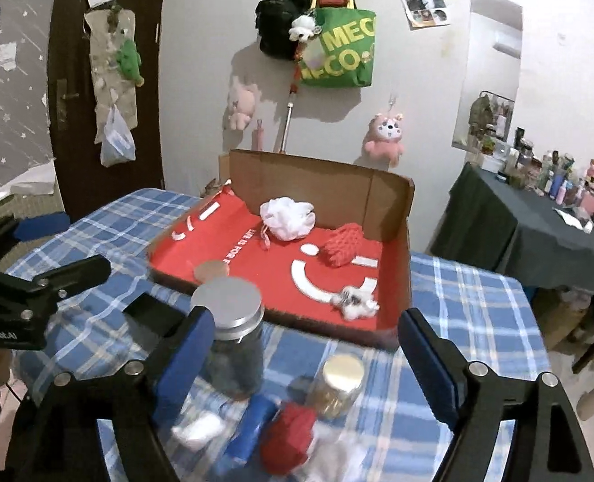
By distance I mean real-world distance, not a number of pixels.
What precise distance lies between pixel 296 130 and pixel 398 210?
1.04 metres

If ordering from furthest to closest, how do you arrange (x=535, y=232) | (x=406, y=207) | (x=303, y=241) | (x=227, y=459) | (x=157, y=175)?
(x=157, y=175), (x=535, y=232), (x=303, y=241), (x=406, y=207), (x=227, y=459)

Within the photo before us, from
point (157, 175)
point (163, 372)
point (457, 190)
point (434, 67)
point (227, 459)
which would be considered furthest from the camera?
point (157, 175)

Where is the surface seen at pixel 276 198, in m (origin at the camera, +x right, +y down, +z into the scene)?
(-0.041, -0.084, 0.541)

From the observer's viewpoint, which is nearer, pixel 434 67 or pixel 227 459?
pixel 227 459

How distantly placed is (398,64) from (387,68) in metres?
0.06

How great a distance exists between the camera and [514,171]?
35.42 inches

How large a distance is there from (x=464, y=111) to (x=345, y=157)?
0.66 m

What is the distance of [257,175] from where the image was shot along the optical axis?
20.77 inches

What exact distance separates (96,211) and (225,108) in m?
1.09

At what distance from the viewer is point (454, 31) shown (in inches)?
33.30

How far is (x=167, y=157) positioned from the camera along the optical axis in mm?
1698

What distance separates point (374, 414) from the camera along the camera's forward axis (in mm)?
239

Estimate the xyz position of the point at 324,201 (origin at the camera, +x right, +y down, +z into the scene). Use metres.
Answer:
(0.051, -0.074, 0.515)

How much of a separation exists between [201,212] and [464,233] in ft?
3.39

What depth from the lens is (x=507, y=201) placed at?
731mm

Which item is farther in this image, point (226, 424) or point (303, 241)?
point (303, 241)

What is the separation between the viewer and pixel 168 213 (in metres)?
0.57

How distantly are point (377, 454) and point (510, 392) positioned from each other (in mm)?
218

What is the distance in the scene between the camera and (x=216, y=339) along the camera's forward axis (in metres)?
0.19

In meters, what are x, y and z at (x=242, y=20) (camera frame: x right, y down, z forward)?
(-0.297, -1.167, 1.110)

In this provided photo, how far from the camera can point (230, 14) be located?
3.617 ft

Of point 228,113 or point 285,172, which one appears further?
point 228,113
